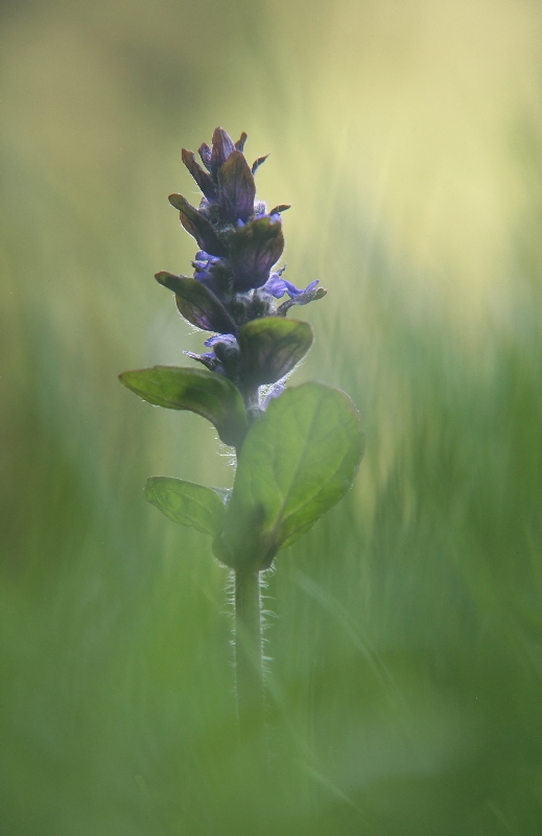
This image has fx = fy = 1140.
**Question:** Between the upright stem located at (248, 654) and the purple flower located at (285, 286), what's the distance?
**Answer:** Approximately 8.1 centimeters

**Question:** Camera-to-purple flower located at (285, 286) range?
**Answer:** Approximately 25.1 centimeters

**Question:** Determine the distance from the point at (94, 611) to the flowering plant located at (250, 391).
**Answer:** Approximately 6.5 centimeters

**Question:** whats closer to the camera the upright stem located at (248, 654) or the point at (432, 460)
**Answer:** The upright stem located at (248, 654)

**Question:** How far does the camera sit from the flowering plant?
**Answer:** Approximately 24.5 centimeters

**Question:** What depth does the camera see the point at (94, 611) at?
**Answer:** Approximately 26.3 centimeters

